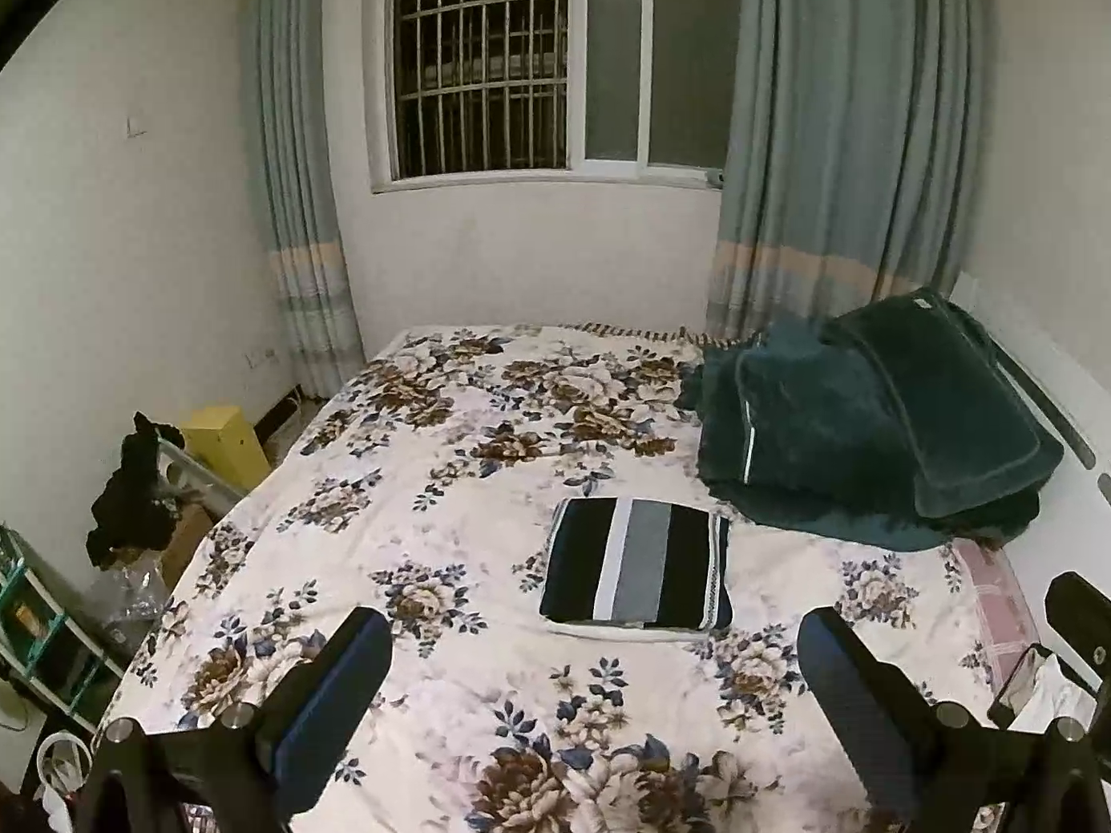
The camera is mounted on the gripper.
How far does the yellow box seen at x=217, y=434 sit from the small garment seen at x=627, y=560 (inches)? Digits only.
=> 70.2
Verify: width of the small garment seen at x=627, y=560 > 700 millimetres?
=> no
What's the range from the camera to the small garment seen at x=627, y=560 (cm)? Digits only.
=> 75.3
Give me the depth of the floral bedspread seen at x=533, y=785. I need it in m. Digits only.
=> 0.552
